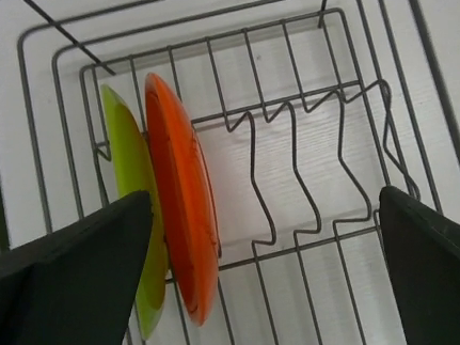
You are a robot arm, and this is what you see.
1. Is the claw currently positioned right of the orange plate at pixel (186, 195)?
yep
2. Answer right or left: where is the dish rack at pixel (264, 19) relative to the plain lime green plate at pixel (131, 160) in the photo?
right
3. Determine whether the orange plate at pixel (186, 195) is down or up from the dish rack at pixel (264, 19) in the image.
down
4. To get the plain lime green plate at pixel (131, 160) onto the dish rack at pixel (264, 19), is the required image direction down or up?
up
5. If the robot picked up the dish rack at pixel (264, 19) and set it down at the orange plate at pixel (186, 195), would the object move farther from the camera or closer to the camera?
closer
